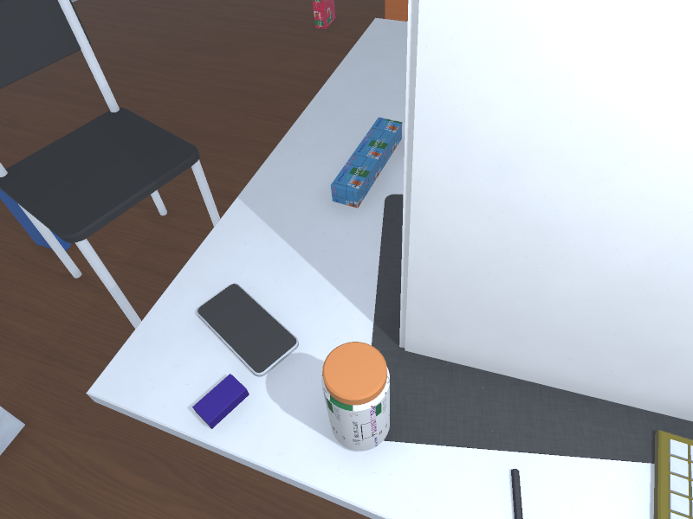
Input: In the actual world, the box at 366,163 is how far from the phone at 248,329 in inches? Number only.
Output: 13.4
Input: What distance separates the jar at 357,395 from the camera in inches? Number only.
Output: 18.5
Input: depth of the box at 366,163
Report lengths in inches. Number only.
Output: 32.9
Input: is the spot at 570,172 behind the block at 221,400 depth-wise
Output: nope
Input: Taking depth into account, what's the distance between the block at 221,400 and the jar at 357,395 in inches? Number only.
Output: 8.2
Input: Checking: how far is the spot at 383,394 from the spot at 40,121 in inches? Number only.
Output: 102.4
